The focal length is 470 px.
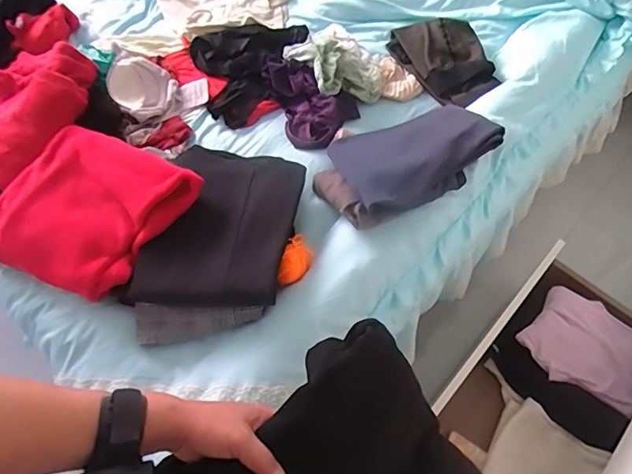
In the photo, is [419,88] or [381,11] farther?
[381,11]

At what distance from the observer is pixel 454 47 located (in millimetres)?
1071

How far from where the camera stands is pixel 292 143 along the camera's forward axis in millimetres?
985

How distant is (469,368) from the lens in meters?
1.05

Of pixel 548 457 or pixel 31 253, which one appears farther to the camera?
pixel 548 457

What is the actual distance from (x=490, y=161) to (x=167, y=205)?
0.64 m

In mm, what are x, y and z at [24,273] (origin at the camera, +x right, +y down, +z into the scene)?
(-497, 60, 840)

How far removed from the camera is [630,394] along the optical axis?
41.86 inches

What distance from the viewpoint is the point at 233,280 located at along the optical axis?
0.79 metres

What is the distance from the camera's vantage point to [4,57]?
1.06 m

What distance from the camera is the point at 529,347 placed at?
3.625ft

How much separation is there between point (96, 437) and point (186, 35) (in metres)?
0.99

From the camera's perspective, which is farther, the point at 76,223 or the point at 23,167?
the point at 23,167

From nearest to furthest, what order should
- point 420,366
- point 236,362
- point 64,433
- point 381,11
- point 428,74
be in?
point 64,433
point 236,362
point 428,74
point 381,11
point 420,366

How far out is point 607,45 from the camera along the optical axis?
1.12 metres

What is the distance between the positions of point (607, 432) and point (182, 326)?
97.2 centimetres

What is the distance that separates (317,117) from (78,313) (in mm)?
582

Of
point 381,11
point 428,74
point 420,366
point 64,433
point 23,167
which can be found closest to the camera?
point 64,433

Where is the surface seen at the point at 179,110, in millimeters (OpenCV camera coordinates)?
(-296, -279, 1032)

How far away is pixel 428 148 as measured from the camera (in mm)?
878

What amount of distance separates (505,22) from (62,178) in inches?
42.19

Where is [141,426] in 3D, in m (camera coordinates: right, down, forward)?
(-0.143, 0.155, 0.408)

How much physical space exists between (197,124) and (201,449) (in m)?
0.74
